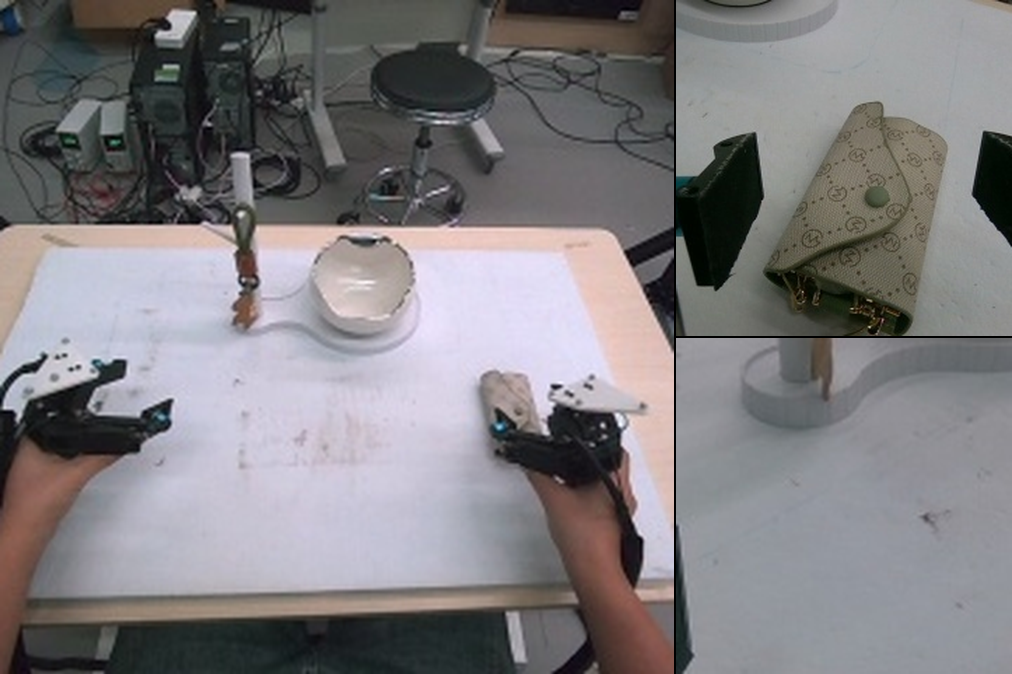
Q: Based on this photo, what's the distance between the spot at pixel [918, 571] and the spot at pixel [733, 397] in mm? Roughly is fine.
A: 141 mm
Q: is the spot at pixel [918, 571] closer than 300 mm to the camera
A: Yep
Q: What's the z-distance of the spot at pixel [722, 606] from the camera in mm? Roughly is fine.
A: 190 mm
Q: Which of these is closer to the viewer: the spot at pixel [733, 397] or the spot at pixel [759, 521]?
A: The spot at pixel [759, 521]
